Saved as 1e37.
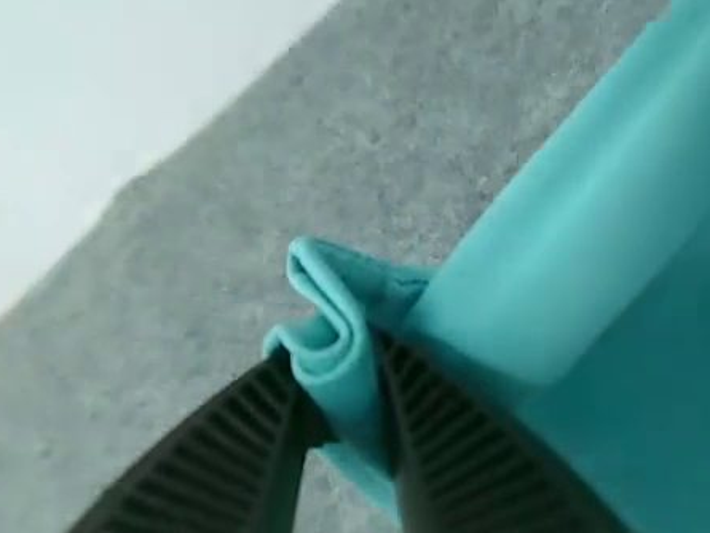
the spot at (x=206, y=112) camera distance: 0.428 m
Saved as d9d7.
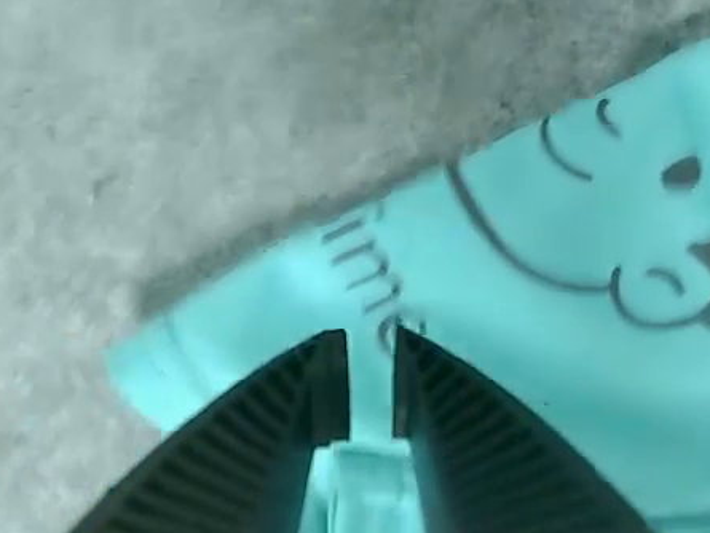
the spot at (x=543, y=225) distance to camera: 0.180 m
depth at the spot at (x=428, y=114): 0.176 m
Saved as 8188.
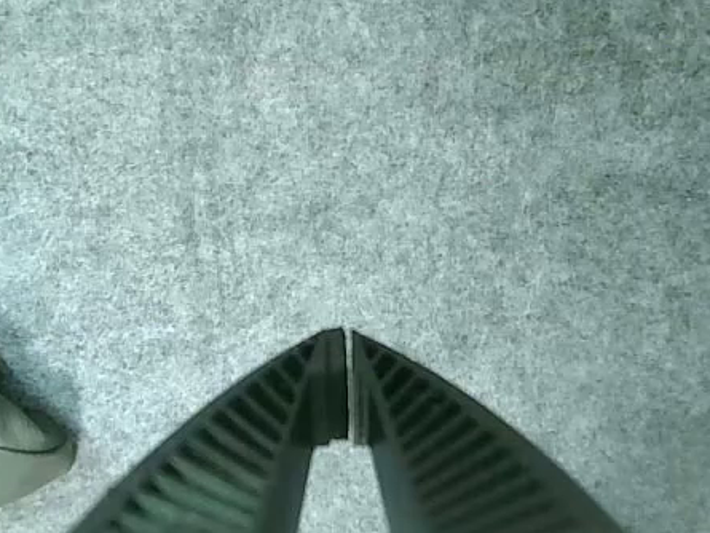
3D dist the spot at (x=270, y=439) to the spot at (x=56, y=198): 0.170 m
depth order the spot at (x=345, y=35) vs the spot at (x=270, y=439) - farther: The spot at (x=345, y=35)
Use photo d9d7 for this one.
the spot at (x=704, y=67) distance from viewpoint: 0.163 m
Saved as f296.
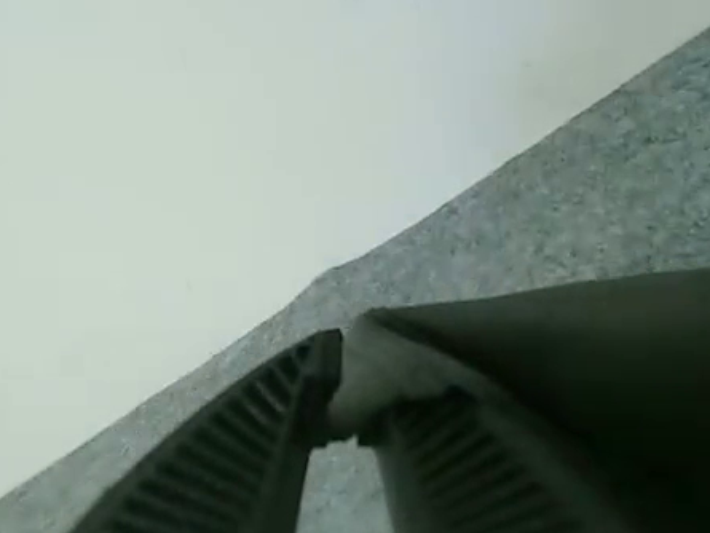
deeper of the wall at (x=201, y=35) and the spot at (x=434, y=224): The spot at (x=434, y=224)
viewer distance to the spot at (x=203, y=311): 0.462 m
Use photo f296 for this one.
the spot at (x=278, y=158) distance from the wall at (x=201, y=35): 0.079 m
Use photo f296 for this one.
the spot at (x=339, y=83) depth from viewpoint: 0.372 m
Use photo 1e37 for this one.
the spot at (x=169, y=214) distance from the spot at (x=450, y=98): 0.177 m
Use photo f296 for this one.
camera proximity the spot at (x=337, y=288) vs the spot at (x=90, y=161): The spot at (x=90, y=161)
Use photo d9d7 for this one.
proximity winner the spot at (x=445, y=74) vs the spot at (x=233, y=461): The spot at (x=233, y=461)
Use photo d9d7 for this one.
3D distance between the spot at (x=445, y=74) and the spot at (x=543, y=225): 0.045 m
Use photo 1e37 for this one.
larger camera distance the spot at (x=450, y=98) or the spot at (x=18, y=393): The spot at (x=18, y=393)
